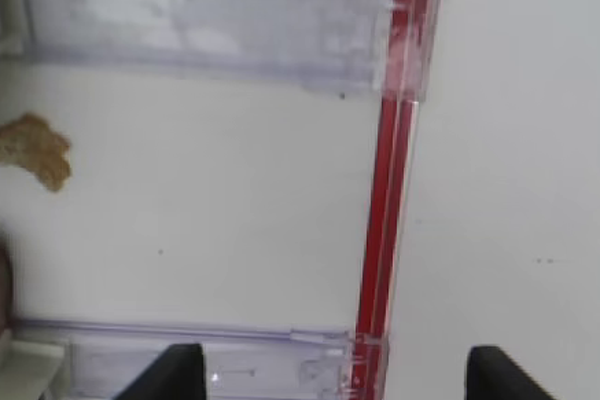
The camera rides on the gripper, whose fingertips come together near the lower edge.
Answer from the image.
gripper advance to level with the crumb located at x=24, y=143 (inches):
4.2
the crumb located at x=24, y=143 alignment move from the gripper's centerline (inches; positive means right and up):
-3.8, 0.7
